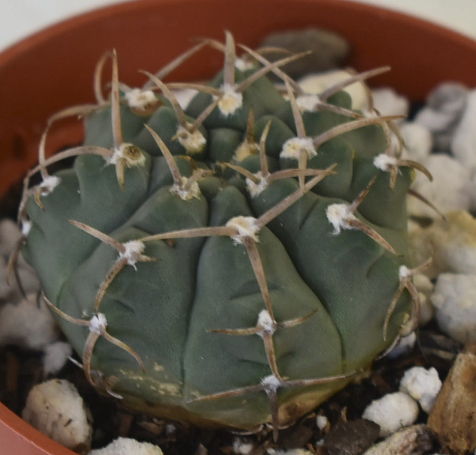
(1) Is the cactus crown at (226, 242) nearer than 40 mm to the camera or not?
Solution: No
(2) In terms of depth, which comes first from the camera: the surface at (278, 270) or the stone near pot edge at (313, 42)?
Solution: The surface at (278, 270)
(3) How much distance separates the camera from the surface at (42, 88), in millimeters? No need to be exact.
Solution: 165 mm
(4) What's the depth of the surface at (111, 328) in this frame, in millimeters? No need to be exact.
Solution: 107 mm
(5) Compute the depth of the surface at (387, 301) in camera coordinates. [millimeters] No need to be exact.
Solution: 112 mm
(6) How far apart are the surface at (42, 88) and the cactus crown at (226, 242) in real space, point to point, in millimeters? No need to be exact.
Solution: 74 mm
